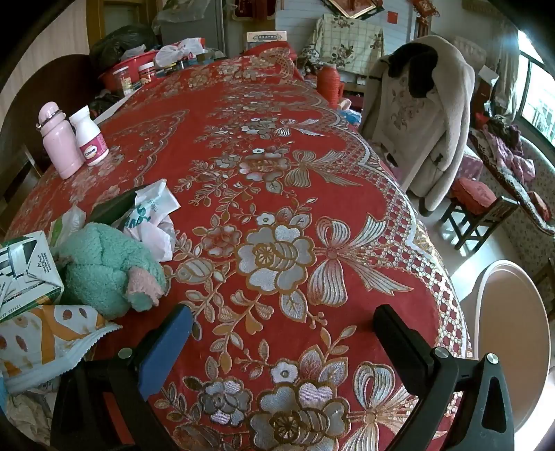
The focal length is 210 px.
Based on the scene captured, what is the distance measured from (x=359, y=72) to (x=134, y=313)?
3.040 metres

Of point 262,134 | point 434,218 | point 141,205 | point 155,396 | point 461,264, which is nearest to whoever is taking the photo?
point 155,396

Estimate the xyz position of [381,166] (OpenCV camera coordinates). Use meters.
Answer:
(0.112, -0.089, 0.205)

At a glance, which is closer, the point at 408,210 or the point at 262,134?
the point at 408,210

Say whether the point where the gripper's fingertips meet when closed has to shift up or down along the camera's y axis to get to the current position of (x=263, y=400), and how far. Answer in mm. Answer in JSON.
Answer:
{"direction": "down", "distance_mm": 40}

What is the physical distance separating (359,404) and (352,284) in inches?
2.81

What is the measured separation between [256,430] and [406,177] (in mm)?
777

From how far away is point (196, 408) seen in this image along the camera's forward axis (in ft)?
0.270

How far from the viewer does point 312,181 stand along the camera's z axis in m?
0.182

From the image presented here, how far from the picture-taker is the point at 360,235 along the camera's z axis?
5.74 inches

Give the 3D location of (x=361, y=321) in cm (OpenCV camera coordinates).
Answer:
(4.7, 4.2, 11.1)

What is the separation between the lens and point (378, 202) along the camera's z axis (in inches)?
6.57

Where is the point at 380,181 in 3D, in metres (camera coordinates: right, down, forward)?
(0.098, -0.063, 0.185)

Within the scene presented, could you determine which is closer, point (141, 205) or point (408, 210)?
point (141, 205)

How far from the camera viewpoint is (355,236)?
145 mm

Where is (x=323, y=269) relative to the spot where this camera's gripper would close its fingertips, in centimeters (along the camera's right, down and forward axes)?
(2.6, -2.3, 0.2)

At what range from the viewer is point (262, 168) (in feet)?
0.638

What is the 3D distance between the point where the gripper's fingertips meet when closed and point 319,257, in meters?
0.039

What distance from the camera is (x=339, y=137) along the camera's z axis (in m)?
0.239

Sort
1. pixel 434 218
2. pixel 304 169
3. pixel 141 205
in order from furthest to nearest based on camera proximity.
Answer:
1. pixel 434 218
2. pixel 304 169
3. pixel 141 205

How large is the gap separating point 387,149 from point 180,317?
3.069 feet

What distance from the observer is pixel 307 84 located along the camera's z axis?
445 mm

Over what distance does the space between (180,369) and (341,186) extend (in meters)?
0.182

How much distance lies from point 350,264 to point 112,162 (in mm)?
355

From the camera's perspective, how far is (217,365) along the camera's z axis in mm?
97

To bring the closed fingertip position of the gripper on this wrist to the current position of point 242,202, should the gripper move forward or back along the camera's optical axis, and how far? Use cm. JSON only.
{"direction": "forward", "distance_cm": 3.7}

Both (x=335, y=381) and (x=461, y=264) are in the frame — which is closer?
(x=335, y=381)
